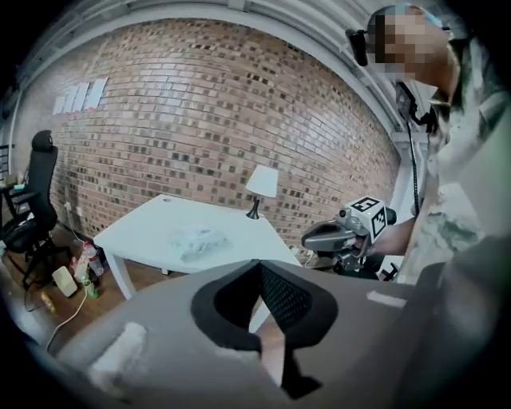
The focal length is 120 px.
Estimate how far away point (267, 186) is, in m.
0.718
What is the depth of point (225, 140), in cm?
74.3
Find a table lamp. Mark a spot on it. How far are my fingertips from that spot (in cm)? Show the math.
Where the fingertips would meet: pixel (265, 258), depth ≈ 11.0 cm
Table lamp: pixel (263, 180), depth ≈ 71.7 cm
Forward = object depth − fingertip depth = 71.7 − 11.0 = 60.7 cm
Right of the fingertips ≈ 3.3 cm
Down from the fingertips ≈ -18.5 cm
Straight-line distance = √(forward² + right² + down²) = √(60.7² + 3.3² + (-18.5)²) = 63.5 cm
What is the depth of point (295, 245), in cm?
119.3
